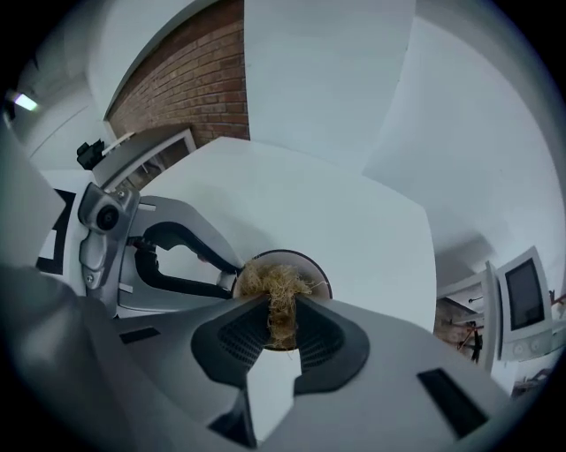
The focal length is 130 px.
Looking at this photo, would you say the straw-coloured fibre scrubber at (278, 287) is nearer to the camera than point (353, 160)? Yep.
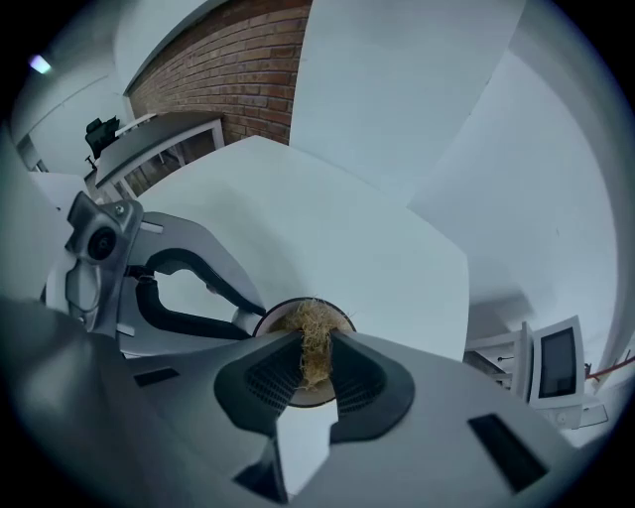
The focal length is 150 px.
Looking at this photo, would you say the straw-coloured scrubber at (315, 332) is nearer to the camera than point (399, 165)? Yep.
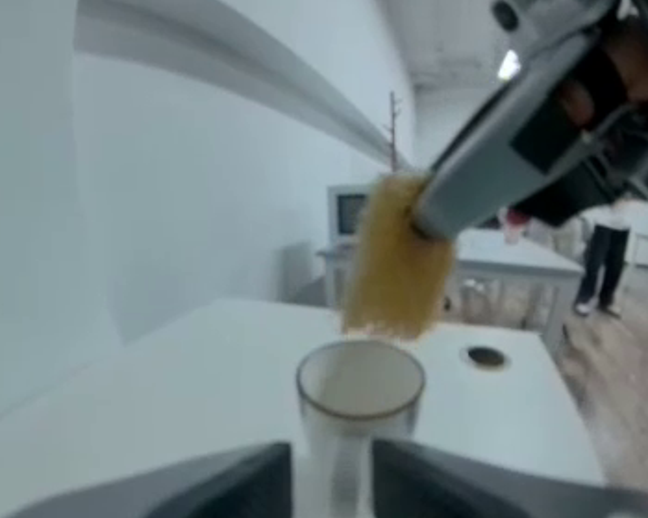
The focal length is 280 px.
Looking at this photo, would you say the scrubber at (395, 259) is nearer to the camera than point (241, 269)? Yep.
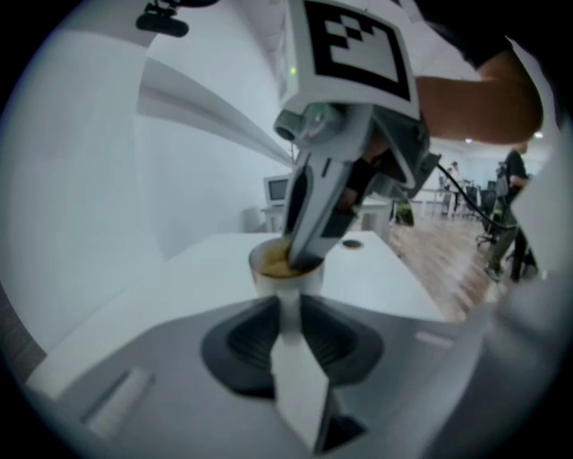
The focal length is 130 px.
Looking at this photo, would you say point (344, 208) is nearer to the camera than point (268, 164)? Yep.
